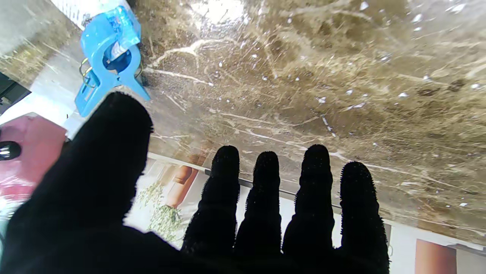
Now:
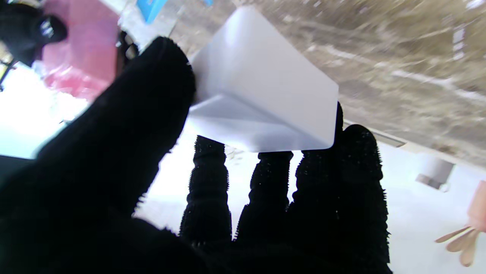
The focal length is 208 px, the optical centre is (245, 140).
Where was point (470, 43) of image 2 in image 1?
[334, 126]
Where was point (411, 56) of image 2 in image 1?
[305, 136]
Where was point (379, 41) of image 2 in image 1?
[280, 126]
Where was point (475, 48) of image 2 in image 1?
[339, 129]
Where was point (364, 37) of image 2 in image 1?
[268, 123]
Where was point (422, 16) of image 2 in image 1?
[296, 109]
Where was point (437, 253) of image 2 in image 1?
out of view
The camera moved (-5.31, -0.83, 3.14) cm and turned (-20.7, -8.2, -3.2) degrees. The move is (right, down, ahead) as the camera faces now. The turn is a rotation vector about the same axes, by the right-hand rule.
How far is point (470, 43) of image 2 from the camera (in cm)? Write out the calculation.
In image 1: (334, 126)
Lens distortion: too large to triangulate
Depth by eye ≈ 17.2 cm
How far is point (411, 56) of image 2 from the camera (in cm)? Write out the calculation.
In image 1: (305, 136)
Lens distortion: small
Without the rotation = (305, 136) rotated by (20.7, 8.2, 3.2) degrees = (348, 59)
Parallax in x = 348 - 411 = -63 px
Pixels from centre = 348 - 245 = 103 px
Depth = (focal length · move right - pixels from centre · move ahead) / parallax = (208 · (-5.31) - 103 · 3.14) / (-63) = (-1104.48 - 323.42) / (-63) = -1427.9 / (-63) = 22.7 cm
